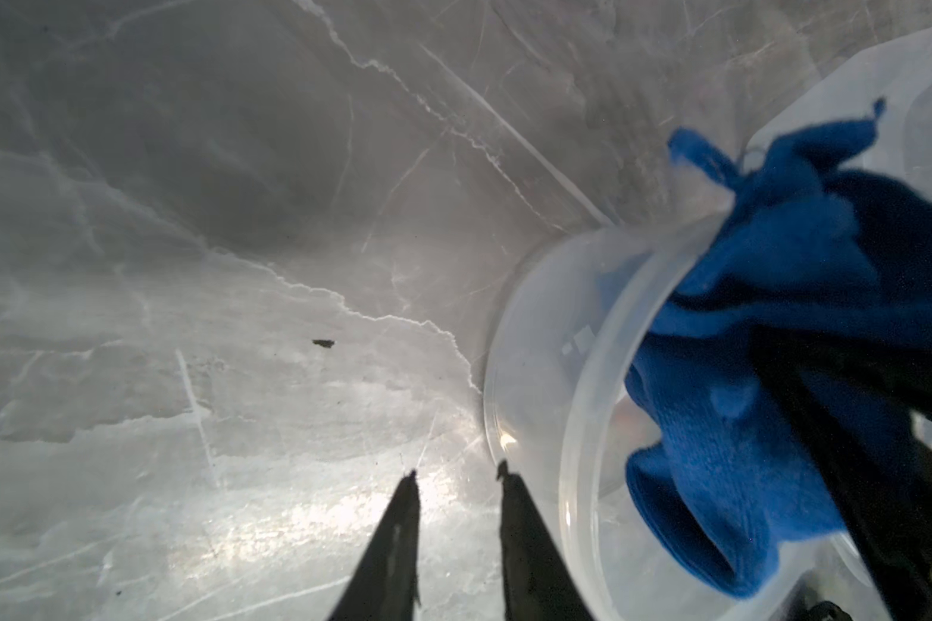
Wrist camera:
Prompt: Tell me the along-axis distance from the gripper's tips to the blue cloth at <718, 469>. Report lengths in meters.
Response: 0.023 meters

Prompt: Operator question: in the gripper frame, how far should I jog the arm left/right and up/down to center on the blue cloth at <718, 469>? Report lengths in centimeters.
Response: 7.9 centimeters right / 2.1 centimeters down

